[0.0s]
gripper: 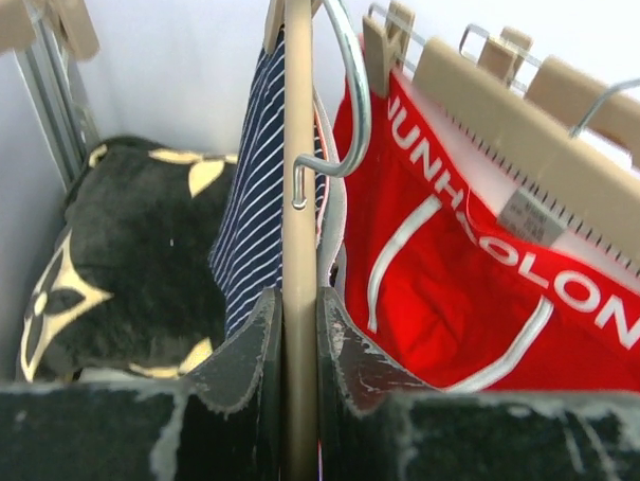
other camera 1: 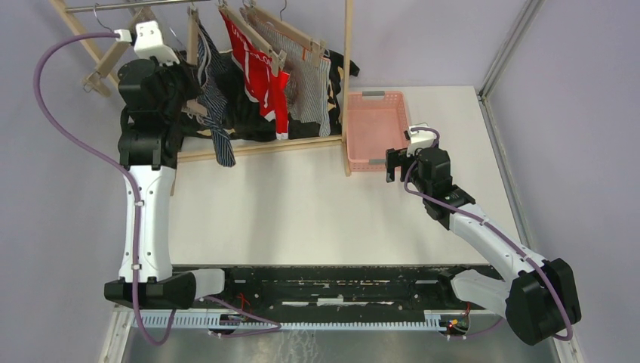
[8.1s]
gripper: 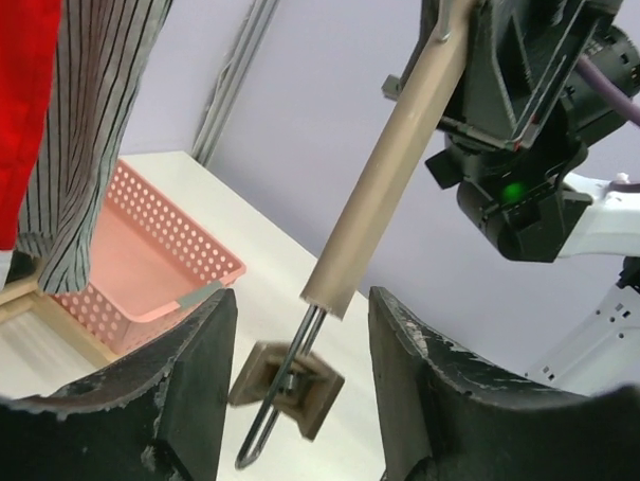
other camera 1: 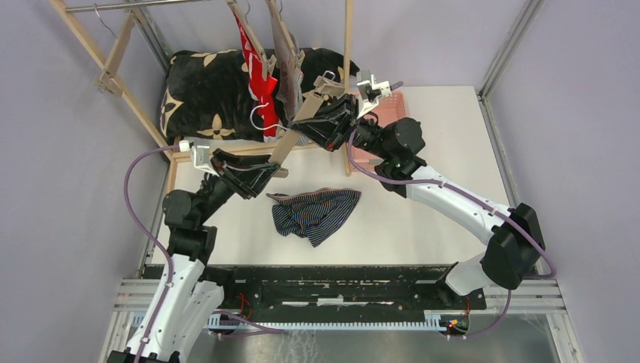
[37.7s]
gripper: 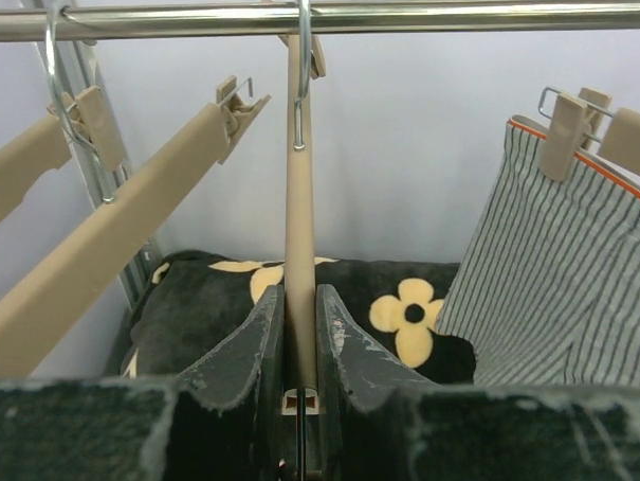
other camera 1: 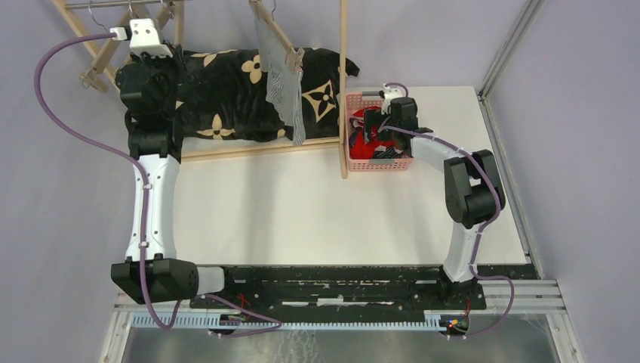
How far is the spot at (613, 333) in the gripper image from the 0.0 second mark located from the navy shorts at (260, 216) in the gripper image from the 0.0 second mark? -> Approximately 18.4 centimeters.
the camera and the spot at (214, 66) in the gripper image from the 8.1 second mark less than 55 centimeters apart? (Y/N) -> N
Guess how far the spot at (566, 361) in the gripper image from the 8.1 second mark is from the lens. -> 50.9 centimeters.
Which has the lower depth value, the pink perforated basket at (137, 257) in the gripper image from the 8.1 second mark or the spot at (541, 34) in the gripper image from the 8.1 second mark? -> I'd say the spot at (541, 34) in the gripper image from the 8.1 second mark.
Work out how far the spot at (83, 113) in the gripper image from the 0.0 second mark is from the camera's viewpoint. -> 57.8 centimeters, roughly.
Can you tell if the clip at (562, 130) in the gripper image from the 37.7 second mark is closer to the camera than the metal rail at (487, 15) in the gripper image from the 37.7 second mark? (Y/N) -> N
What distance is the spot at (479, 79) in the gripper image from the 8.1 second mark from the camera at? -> It's roughly 17.7 centimeters from the lens.
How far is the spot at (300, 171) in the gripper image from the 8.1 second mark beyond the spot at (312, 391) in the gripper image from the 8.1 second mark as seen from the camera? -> Something like 83.9 centimeters.
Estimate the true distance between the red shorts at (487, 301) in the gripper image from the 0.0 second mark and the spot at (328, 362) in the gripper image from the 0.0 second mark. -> Estimated: 24.3 centimeters.
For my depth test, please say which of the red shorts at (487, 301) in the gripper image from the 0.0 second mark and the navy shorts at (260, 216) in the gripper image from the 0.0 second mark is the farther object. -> Farther: the red shorts
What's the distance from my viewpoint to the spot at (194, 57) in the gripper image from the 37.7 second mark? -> Somewhere near 48.2 centimeters.
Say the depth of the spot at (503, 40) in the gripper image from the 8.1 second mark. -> 18.6 centimeters or so.
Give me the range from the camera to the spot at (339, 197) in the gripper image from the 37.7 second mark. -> Depth: 59.4 centimeters.
